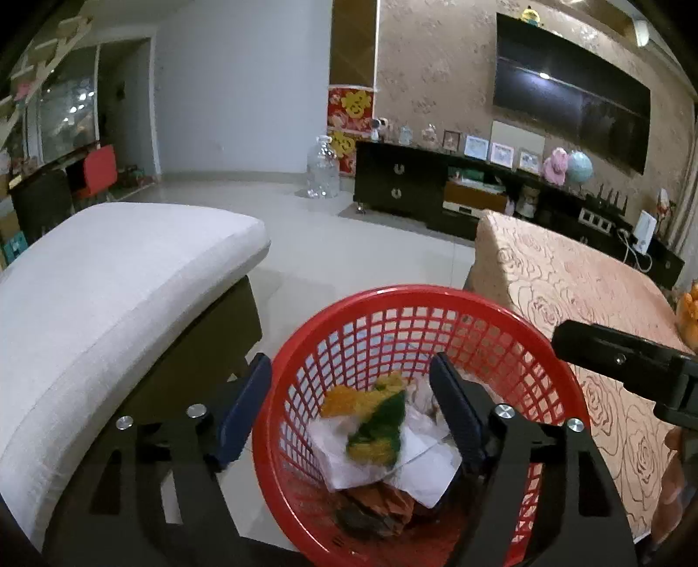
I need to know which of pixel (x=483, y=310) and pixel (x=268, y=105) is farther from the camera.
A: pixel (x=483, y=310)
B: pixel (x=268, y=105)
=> B
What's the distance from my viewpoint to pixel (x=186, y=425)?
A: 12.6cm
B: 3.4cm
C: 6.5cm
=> C
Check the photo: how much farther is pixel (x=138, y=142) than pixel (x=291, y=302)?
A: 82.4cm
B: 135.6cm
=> B
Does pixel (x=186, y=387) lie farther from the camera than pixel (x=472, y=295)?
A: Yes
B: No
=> A
